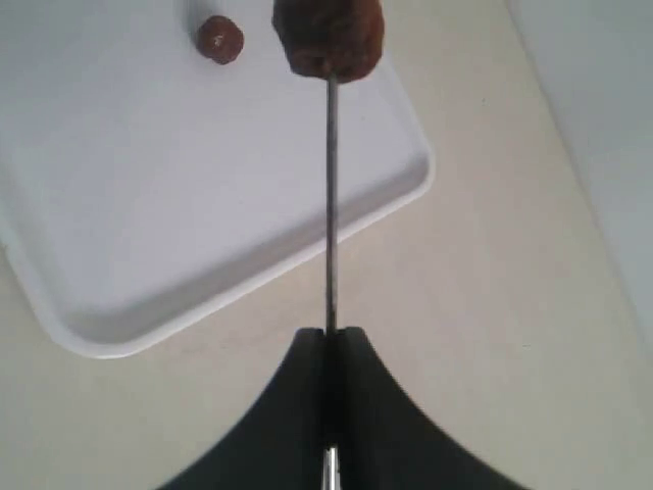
If you measured from the camera, would point <221, 297> or point <222, 458> be closer? Format: JSON
Answer: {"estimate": "point <222, 458>"}
What depth would a depth sensor at the camera report for point <568, 426> in millimetres? Format: JSON
Answer: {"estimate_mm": 382}
What's the camera's distance to point <352, 446> in millimetres? Format: JSON
Answer: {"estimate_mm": 74}
Identify whichever of point <136, 300> and point <55, 468> lies farther from the camera. Format: JSON
Answer: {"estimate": "point <136, 300>"}
What's the depth to point <107, 296> in millimetres? Format: JSON
Answer: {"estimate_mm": 222}
